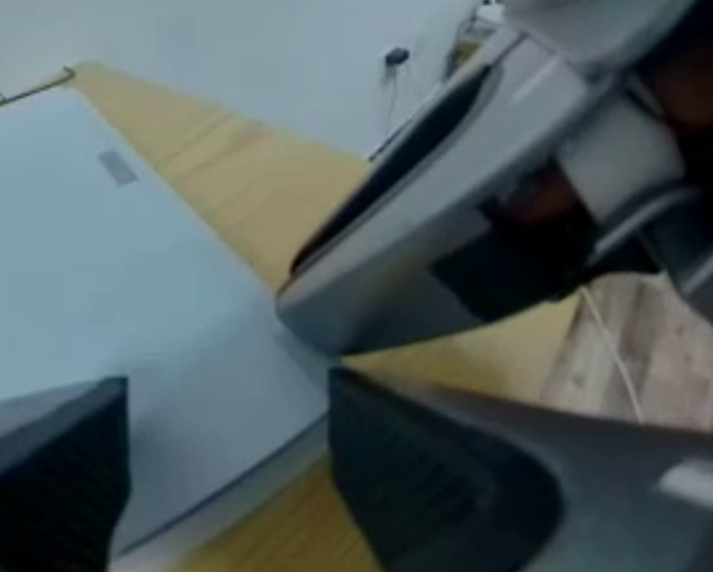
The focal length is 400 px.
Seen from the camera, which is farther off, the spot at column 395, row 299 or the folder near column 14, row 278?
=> the folder near column 14, row 278
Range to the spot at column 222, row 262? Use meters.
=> roughly 0.157 meters
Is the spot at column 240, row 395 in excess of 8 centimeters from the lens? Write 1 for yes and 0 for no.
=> 1
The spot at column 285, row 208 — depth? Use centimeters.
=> roughly 25.0 centimeters
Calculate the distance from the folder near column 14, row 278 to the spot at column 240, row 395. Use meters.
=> roughly 0.104 meters
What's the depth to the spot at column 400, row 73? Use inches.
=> roughly 48.4 inches
